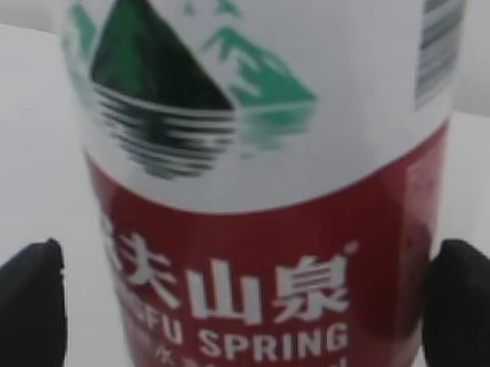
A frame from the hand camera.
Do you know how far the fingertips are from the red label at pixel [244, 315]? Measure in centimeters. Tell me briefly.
Something like 2.1 cm.

